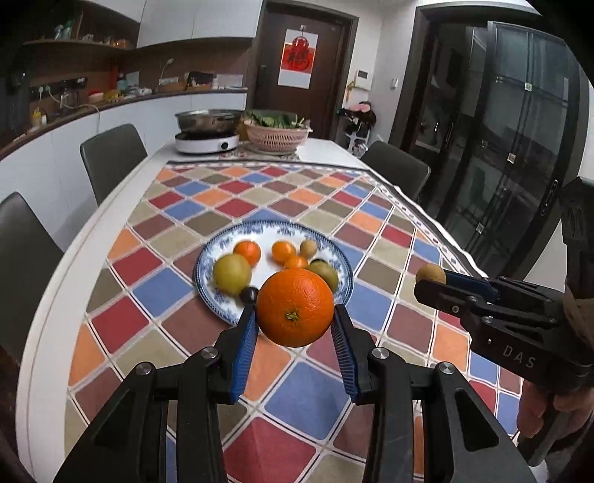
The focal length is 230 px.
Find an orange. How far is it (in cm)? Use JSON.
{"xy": [296, 302], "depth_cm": 10.1}
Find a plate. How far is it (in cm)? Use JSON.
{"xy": [264, 232], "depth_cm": 37.8}
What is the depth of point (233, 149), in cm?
78.4
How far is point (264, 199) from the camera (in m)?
0.489
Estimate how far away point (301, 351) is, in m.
0.233
